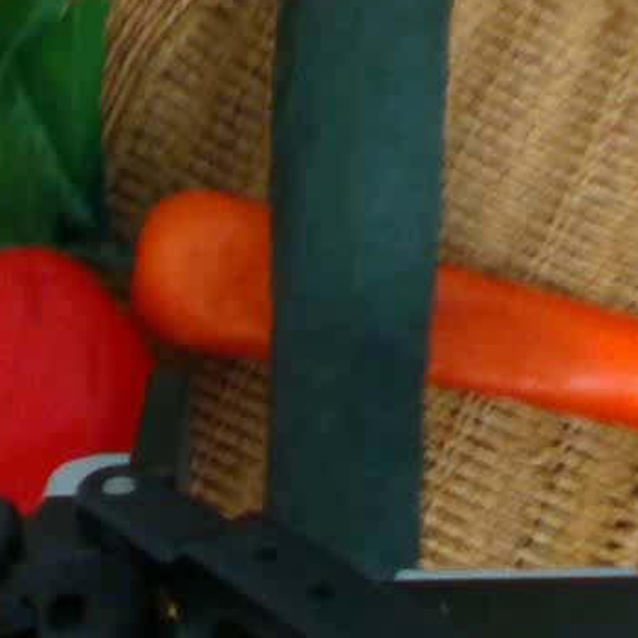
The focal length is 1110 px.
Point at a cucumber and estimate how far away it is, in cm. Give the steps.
Pixel: (369, 164)
Edges: (271, 195), (441, 204)
Size in pixels = √((441 - 271)² + (204 - 195)²) = 170 px
True size ≈ 3.6 cm
Depth = focal length · true size / size in pixels = 1110 · 3.6 / 170 = 23.5 cm
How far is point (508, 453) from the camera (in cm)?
29.0
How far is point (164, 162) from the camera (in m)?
0.304
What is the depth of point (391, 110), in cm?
22.8
